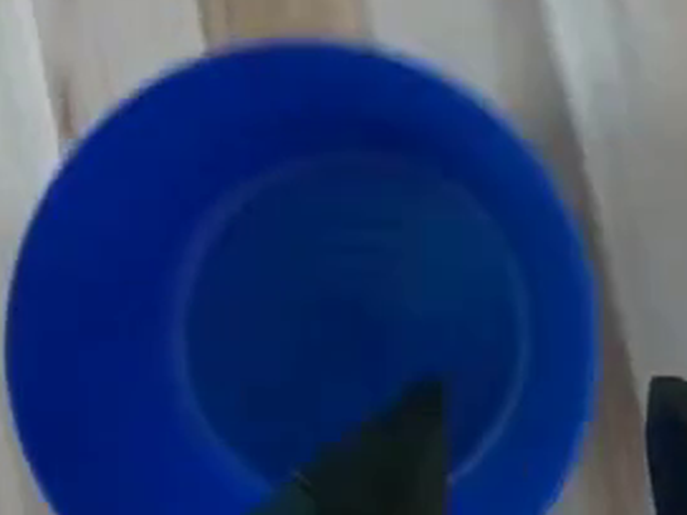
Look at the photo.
Q: Camera-to-spot at pixel x=145, y=377 range?
A: Estimated at 20.4 centimeters.
Q: How much distance separates the camera from the spot at pixel x=569, y=195?
A: The camera is 19.1 centimeters from the spot at pixel x=569, y=195.
Q: From where this photo was taken, how far away is the spot at pixel x=597, y=162?
A: Maybe 18.9 centimeters.
